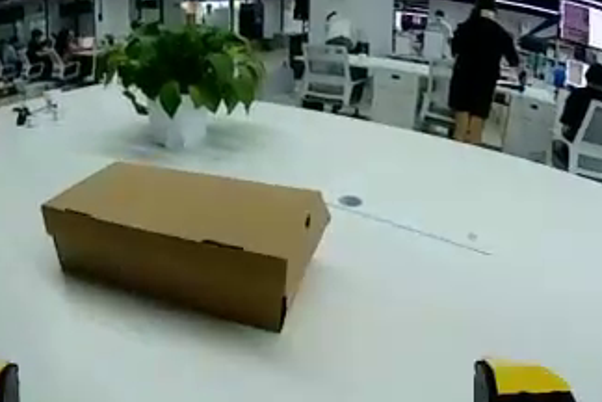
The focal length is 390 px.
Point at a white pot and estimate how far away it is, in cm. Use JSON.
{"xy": [179, 133], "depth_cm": 88.9}
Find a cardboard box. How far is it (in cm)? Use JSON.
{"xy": [212, 244], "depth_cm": 35.3}
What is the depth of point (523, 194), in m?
0.676
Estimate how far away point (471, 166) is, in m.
0.821
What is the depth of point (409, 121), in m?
3.019
